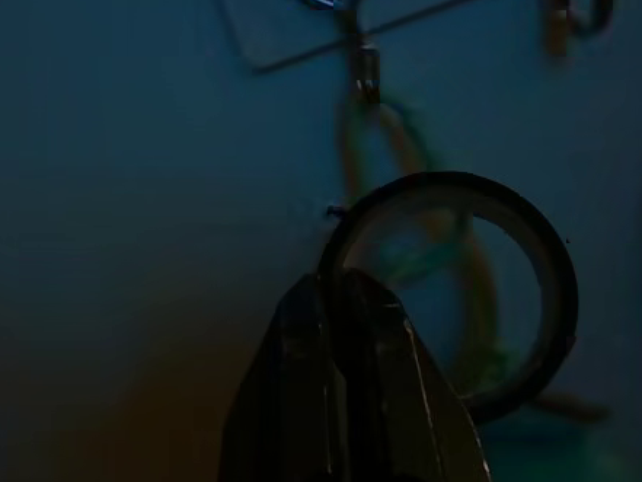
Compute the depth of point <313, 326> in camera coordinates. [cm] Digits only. 8.9
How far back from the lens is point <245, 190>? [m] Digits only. 0.128
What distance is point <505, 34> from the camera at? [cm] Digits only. 12.7
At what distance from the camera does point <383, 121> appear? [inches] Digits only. 5.0
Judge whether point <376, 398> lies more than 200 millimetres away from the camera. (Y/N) N
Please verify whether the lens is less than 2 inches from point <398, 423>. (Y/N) N
